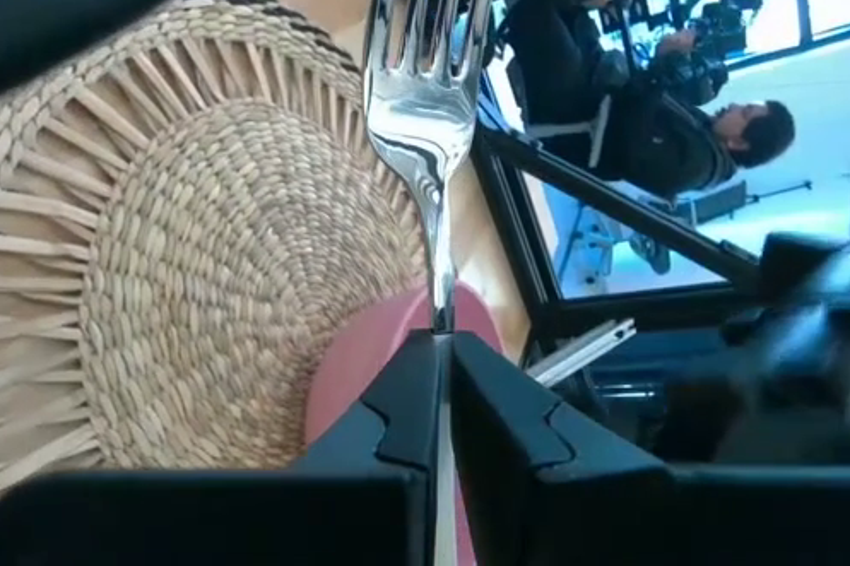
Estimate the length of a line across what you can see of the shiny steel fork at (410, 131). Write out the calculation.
Physical size ≈ 2.3 cm
Edge pixels: (367, 126), (470, 140)
Size in pixels = √((470 - 367)² + (140 - 126)²) = 104 px
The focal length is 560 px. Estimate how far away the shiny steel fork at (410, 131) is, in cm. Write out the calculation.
Distance = focal length · physical size / size in pixels = 560 · 2.3 / 104 = 12.4 cm
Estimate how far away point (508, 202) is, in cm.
57.4
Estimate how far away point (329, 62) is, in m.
0.365
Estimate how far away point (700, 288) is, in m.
0.552
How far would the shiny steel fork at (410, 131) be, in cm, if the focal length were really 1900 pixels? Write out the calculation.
Distance = focal length · physical size / size in pixels = 1900 · 2.3 / 104 = 42.0 cm
